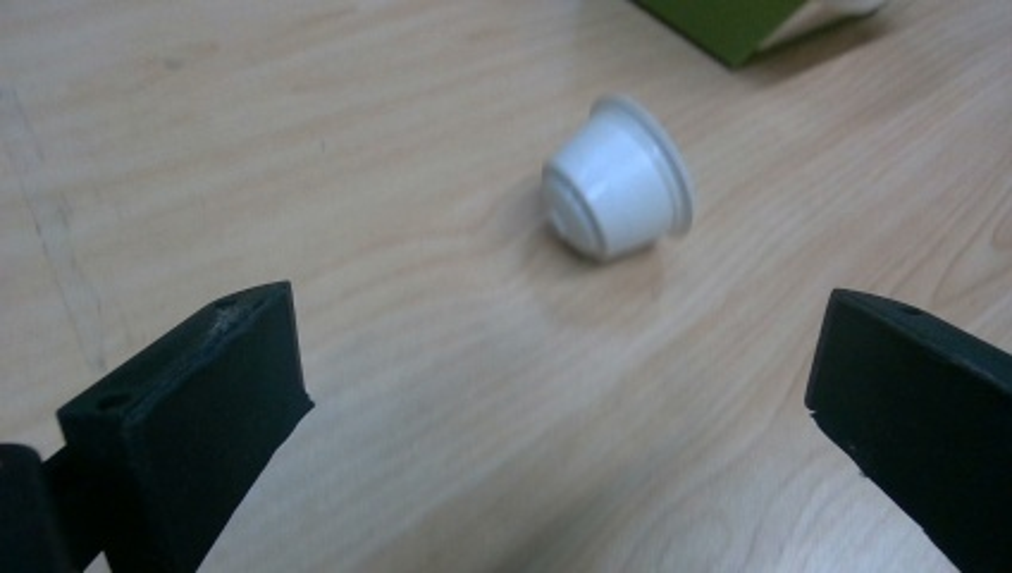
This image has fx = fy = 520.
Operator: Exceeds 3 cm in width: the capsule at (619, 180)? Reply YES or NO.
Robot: YES
